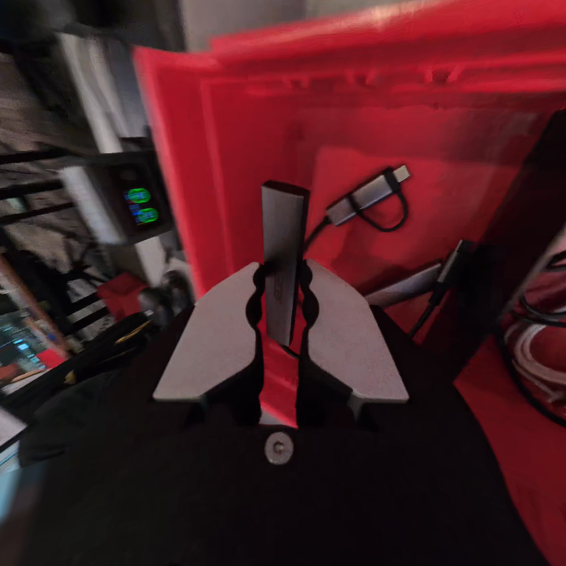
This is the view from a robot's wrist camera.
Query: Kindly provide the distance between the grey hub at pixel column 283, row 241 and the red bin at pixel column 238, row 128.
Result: 65 mm
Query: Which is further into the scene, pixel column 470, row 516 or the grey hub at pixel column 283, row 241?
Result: the grey hub at pixel column 283, row 241
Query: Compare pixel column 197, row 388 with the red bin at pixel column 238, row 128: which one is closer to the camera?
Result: pixel column 197, row 388
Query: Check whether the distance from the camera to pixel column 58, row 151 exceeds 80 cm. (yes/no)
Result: yes
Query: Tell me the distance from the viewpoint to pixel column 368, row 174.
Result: 158 mm
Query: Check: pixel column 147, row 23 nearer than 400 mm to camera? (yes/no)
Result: yes
